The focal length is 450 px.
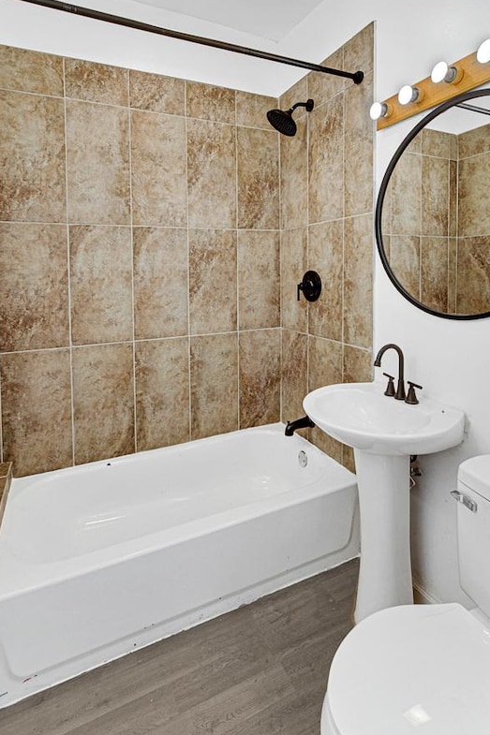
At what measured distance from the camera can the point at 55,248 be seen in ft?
7.19

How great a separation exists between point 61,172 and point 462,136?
177cm

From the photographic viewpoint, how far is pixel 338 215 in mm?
2166

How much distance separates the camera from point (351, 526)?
2128 millimetres

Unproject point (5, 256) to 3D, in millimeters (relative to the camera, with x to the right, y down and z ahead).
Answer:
(-1126, -526, 2108)

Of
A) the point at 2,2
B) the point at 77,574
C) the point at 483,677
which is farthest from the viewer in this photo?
the point at 2,2

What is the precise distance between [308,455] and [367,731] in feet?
5.08

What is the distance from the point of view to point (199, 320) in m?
2.57

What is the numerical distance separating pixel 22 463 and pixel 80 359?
0.59m

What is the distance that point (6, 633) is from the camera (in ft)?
4.82

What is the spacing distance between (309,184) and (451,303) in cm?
116

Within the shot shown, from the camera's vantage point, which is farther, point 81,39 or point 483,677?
point 81,39

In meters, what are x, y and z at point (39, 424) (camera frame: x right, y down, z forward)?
(-1.03, 0.28, 2.28)

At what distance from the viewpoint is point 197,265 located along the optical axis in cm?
251

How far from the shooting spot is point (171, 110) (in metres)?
2.33

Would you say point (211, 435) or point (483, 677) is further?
point (211, 435)

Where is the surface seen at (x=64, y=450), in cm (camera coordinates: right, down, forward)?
(-94, 43, 235)

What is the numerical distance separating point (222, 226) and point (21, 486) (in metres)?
1.71

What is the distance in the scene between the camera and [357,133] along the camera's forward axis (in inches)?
78.5

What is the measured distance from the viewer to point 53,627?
1539mm

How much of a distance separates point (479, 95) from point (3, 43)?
2.02 metres

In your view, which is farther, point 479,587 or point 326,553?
point 326,553

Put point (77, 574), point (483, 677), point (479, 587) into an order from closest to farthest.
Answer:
1. point (483, 677)
2. point (479, 587)
3. point (77, 574)
